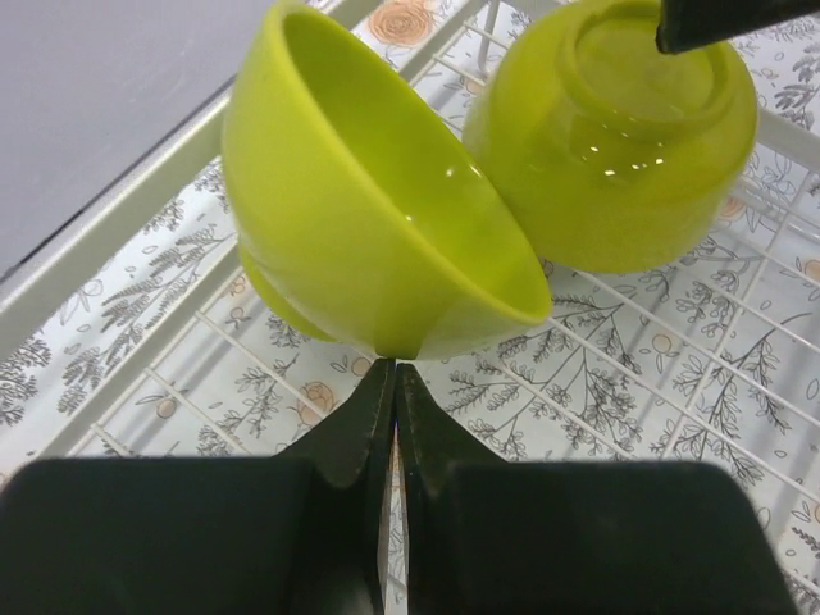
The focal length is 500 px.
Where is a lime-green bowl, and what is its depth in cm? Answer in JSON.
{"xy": [379, 242], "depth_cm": 10.2}
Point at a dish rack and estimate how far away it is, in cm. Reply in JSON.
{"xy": [687, 359], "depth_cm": 23.3}
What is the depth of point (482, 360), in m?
0.231
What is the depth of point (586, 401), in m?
0.225
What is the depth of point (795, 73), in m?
0.296
